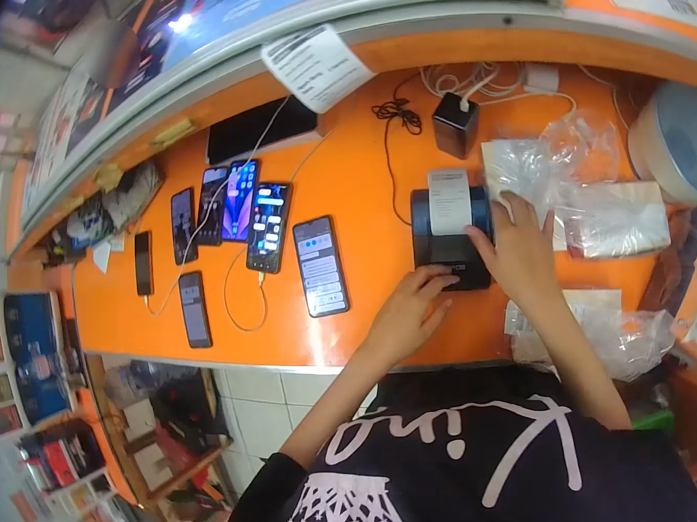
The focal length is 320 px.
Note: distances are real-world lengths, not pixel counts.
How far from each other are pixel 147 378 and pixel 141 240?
90.7 centimetres

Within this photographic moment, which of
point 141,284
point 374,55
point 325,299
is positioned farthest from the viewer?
point 141,284

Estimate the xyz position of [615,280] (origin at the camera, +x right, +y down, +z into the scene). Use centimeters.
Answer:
(47.7, 2.9, 42.4)

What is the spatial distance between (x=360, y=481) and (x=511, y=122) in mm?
552

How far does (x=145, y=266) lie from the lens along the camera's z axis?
748 millimetres

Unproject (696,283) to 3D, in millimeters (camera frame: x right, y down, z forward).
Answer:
(497, 25, 248)

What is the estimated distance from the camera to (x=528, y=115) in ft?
1.492

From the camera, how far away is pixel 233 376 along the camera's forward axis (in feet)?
5.199

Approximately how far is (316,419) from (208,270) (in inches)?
17.98

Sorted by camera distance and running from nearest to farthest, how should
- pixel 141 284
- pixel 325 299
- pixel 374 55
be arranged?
pixel 374 55 → pixel 325 299 → pixel 141 284

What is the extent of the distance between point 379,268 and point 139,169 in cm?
70.9

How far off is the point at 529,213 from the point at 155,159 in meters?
0.885

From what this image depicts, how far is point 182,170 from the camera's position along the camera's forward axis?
690 millimetres

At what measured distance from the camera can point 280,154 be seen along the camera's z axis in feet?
2.878

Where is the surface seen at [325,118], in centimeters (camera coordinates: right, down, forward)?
(-5.3, -27.5, 57.4)

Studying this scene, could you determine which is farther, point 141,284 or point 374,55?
point 141,284

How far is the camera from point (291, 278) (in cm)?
59.6

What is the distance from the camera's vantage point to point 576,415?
9.22 inches

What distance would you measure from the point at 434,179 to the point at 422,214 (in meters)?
0.061

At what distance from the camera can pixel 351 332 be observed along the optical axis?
56.4 cm

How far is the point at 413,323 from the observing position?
1.188 feet

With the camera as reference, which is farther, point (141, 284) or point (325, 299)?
point (141, 284)
